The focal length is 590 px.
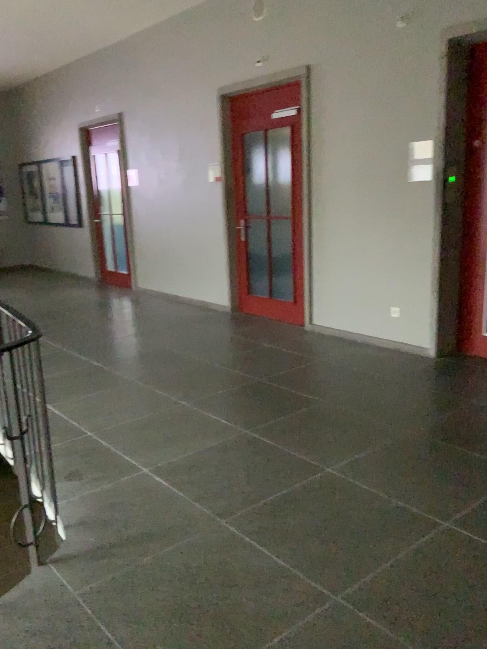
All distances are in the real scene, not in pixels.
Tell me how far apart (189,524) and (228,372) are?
2129 millimetres

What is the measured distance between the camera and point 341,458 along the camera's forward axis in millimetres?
3127

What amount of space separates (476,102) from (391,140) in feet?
2.21

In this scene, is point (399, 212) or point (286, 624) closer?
point (286, 624)

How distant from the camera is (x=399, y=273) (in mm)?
4874

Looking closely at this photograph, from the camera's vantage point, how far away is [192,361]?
195 inches

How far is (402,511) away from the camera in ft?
8.51

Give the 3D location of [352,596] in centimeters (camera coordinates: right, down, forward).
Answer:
(39, 96, 208)

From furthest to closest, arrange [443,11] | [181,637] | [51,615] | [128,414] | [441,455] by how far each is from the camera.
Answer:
[443,11]
[128,414]
[441,455]
[51,615]
[181,637]

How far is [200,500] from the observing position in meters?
2.78

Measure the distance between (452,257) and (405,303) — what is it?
1.73 ft

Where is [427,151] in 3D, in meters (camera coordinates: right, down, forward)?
(1.41, -1.32, 4.49)

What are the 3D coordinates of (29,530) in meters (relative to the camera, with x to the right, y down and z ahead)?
(-0.86, 0.82, 2.36)

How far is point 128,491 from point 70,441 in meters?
0.77

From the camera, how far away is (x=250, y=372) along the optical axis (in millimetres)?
4609

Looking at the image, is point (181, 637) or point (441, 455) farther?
point (441, 455)

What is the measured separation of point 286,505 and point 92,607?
0.96 m

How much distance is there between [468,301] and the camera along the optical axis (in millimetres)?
4682

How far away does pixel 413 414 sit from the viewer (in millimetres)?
3675

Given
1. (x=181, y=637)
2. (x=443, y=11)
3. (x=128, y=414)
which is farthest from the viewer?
(x=443, y=11)

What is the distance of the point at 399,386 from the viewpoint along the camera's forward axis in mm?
4162

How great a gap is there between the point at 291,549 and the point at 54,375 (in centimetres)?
297

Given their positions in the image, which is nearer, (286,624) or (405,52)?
(286,624)
